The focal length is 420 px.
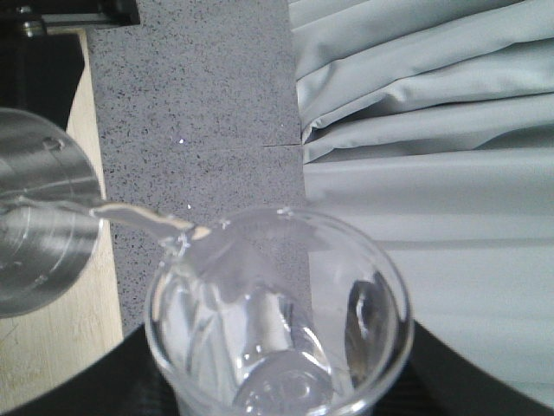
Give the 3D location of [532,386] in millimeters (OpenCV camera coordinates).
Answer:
(282, 209, 476)

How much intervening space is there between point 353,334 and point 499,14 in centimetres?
43.7

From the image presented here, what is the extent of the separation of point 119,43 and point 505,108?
1.207 ft

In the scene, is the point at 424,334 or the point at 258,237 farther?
the point at 258,237

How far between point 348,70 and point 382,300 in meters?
0.465

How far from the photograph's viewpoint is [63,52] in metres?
0.114

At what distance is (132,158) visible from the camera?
0.326 m

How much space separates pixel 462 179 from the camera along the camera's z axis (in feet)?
1.560

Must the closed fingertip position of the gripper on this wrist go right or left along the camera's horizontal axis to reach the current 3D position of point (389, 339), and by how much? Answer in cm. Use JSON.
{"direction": "right", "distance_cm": 2.1}

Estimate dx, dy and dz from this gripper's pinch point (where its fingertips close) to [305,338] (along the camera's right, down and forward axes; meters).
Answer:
(0.006, 0.008, 0.005)

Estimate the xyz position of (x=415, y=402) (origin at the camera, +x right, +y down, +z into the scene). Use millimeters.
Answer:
(22, 32, 68)

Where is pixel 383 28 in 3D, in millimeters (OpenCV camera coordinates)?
(121, -200, 501)

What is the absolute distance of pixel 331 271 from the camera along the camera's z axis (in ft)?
0.478

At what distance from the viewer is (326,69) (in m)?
0.553

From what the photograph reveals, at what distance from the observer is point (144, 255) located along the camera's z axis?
33.2 cm

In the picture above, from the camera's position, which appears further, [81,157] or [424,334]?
[81,157]

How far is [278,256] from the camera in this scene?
125 mm

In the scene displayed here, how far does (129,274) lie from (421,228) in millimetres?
366

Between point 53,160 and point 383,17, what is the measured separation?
461 mm

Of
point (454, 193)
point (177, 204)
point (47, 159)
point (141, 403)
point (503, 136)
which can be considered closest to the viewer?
point (141, 403)

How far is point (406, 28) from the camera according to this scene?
49.4 cm

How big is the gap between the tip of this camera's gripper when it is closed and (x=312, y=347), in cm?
1.5

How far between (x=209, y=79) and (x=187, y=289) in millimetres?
338

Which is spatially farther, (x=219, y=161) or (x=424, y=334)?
(x=219, y=161)

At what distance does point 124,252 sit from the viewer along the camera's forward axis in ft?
1.039

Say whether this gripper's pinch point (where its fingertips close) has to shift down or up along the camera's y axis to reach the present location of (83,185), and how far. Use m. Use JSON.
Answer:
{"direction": "up", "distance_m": 0.036}

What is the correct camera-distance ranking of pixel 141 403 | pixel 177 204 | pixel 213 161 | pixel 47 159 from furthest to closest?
1. pixel 213 161
2. pixel 177 204
3. pixel 47 159
4. pixel 141 403
